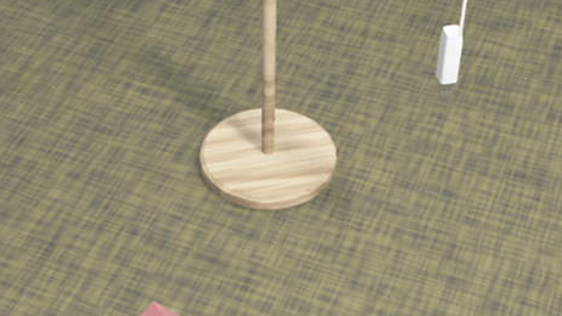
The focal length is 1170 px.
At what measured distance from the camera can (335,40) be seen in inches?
42.23

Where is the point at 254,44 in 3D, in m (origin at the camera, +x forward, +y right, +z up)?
(1.068, -0.024, 0.104)

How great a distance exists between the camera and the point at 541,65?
1050 millimetres

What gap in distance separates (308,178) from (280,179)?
2.2cm

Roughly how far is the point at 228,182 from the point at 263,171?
30 mm

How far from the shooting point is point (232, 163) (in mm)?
933

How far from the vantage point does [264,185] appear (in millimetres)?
916

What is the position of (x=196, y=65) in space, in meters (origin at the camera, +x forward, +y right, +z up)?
(1.045, -0.076, 0.084)

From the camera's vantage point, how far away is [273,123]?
91.9 cm

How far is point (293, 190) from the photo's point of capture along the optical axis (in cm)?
91.3

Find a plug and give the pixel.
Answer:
(448, 60)

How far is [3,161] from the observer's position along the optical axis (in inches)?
37.46

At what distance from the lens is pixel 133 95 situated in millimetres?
1014
